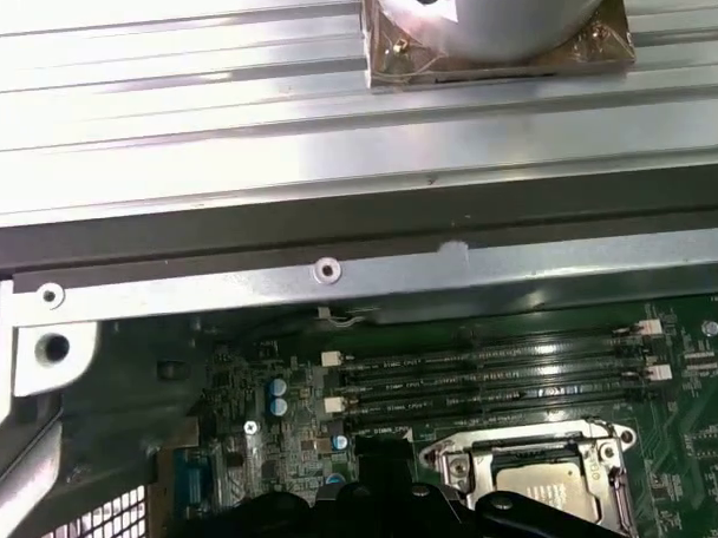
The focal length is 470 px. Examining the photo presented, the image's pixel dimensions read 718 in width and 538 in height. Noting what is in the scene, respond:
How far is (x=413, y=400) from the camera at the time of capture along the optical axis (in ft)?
0.739

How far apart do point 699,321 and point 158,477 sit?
10.50 inches

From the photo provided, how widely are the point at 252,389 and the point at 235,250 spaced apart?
0.157 metres

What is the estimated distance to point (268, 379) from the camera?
0.229m

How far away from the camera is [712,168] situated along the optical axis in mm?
88

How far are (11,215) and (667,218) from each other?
1.000 ft

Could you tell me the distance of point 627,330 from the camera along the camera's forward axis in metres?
0.224

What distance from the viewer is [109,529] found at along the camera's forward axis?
15.5 centimetres

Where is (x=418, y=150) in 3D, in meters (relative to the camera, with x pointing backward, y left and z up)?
(-0.275, -0.035, 0.069)

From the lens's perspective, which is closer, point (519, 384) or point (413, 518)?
point (413, 518)

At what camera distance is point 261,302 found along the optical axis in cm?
8.4

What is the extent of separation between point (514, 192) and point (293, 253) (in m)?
0.043

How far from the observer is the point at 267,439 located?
222 millimetres

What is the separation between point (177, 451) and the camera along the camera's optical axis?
0.211 metres

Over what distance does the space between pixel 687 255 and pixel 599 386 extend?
0.531ft

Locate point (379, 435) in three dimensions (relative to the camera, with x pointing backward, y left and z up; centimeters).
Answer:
(-22.3, -1.0, -8.0)

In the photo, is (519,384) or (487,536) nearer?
(487,536)

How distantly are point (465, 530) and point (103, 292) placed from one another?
0.087 meters

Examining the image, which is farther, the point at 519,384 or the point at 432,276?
the point at 519,384

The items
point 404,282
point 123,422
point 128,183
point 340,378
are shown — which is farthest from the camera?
point 128,183

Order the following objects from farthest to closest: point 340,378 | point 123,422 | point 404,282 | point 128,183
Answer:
point 128,183, point 340,378, point 123,422, point 404,282

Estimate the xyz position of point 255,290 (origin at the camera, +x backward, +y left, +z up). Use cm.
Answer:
(-8.4, 1.9, -0.4)

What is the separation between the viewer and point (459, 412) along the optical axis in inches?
8.83
